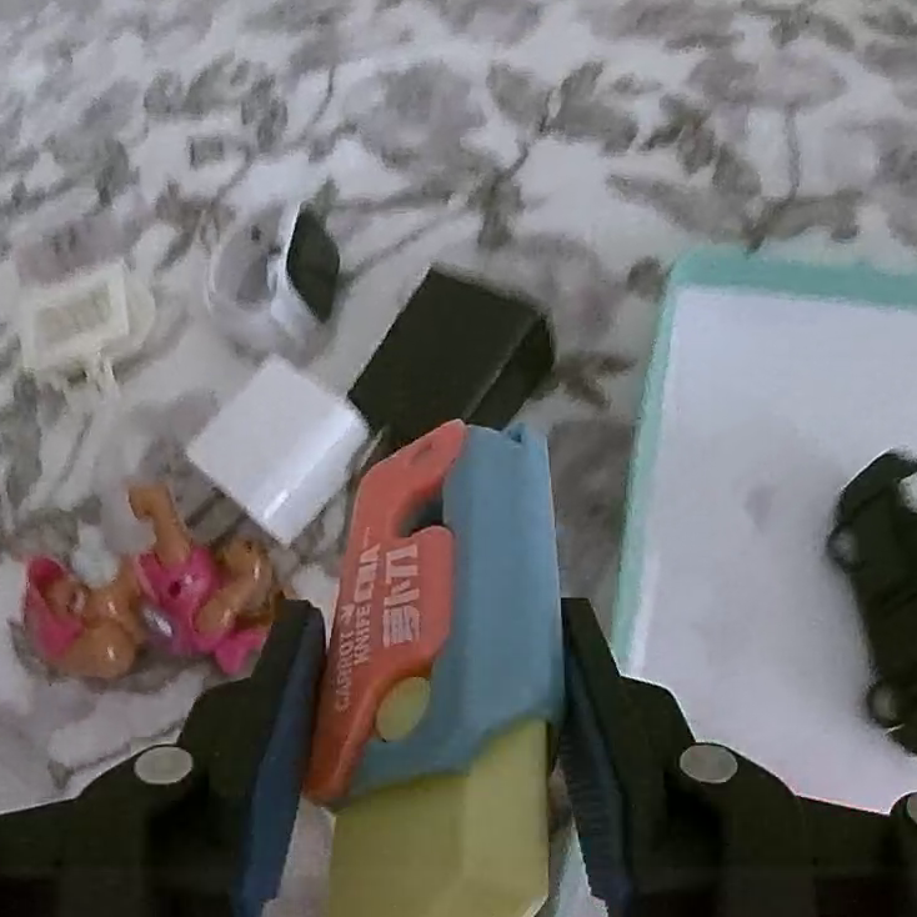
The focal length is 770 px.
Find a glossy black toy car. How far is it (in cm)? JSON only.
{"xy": [912, 614], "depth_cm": 15.2}
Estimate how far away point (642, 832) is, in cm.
7.0
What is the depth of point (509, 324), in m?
0.217
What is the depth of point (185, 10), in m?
0.451
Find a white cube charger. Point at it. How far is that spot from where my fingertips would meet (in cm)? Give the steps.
Where the fingertips would meet: pixel (430, 629), depth ≈ 12.9 cm
White cube charger: pixel (281, 470), depth ≈ 21.3 cm
Forward = object depth - fingertip depth = 21.3 - 12.9 = 8.4 cm
Right of the fingertips ≈ -4.1 cm
Down from the fingertips ≈ -2.2 cm
Total distance = √(forward² + right² + down²) = √(8.4² + (-4.1)² + (-2.2)²) = 9.6 cm
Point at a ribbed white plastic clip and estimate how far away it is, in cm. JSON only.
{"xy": [75, 320], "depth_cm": 27.2}
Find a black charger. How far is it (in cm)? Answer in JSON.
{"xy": [450, 351], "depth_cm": 22.0}
